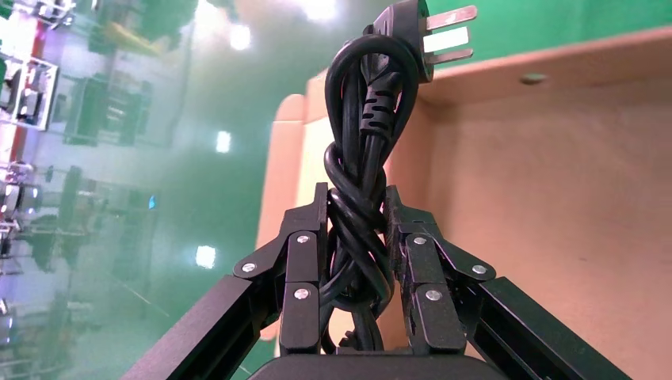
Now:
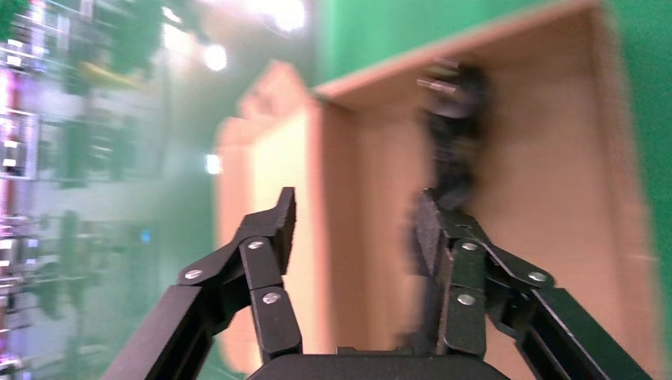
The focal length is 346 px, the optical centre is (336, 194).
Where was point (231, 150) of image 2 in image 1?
[288, 125]
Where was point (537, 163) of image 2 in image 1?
[621, 178]
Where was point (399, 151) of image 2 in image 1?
[473, 149]
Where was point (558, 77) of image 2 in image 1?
[658, 98]
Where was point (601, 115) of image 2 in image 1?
out of view
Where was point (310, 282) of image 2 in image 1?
hidden
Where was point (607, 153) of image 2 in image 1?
out of view
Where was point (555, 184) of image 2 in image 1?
[637, 201]
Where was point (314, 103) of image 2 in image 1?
hidden
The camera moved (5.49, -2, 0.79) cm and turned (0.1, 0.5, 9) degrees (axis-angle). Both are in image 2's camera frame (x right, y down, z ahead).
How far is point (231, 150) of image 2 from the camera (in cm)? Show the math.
Match in image 1: (288, 125)
Lens distortion: small
Without the rotation = (288, 125) rotated by (-0.1, -0.5, -9) degrees = (275, 134)
Parallax in x = 275 − 231 = 44 px
Pixels from centre = 275 − 336 = -61 px
Depth = (focal length × move right − pixels from centre × move ahead) ÷ parallax = (346 × 5.49 − (-61) × 0.79) ÷ 44 = (1899.54 − (-48.19)) ÷ 44 = 1947.73 ÷ 44 = 44.3 cm
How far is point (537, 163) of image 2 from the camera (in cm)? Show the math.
Match in image 1: (621, 178)
Lens distortion: small
Without the rotation = (621, 178) rotated by (-0.1, -0.5, -9) degrees = (610, 135)
Parallax in x = 610 − 537 = 73 px
Pixels from centre = 610 − 336 = 274 px
Depth = (focal length × move right − pixels from centre × move ahead) ÷ parallax = (346 × 5.49 − 274 × 0.79) ÷ 73 = (1899.54 − 216.46) ÷ 73 = 1683.08 ÷ 73 = 23.1 cm
